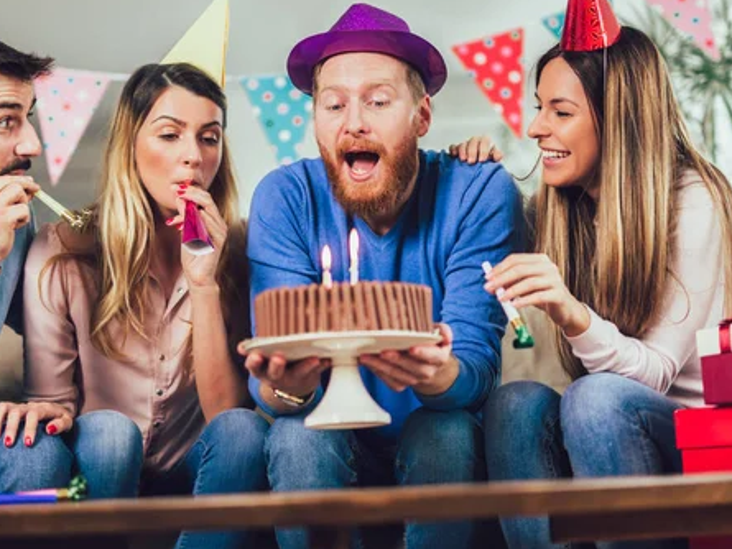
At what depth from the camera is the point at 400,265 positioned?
6.58ft

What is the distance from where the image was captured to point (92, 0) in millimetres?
4326

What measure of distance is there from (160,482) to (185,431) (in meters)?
0.12

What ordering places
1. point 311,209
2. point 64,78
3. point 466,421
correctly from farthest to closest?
point 64,78
point 311,209
point 466,421

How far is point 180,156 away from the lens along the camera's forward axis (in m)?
2.14

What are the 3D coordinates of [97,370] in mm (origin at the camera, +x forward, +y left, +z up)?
(2054, 497, -178)

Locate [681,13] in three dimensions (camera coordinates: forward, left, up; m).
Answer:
(2.76, -0.78, 0.65)

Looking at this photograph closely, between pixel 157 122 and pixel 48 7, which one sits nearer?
pixel 157 122

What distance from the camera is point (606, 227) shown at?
1.96 m

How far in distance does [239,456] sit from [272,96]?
1225mm

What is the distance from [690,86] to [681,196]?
2.34 meters

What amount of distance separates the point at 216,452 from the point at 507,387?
0.47m

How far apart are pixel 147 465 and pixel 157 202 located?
0.52 m

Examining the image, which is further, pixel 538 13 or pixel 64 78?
pixel 538 13

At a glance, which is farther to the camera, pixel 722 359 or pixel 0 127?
pixel 0 127

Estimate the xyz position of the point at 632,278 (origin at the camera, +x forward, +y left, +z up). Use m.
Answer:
(1.90, -0.45, -0.01)

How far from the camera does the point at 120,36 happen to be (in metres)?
4.41

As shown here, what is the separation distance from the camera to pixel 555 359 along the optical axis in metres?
2.43

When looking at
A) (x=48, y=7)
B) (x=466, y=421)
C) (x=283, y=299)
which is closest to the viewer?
(x=283, y=299)

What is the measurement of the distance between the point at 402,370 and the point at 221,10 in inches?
42.3

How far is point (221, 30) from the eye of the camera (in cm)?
225

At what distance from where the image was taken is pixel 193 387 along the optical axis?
2.10 m

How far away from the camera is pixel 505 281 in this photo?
168 centimetres
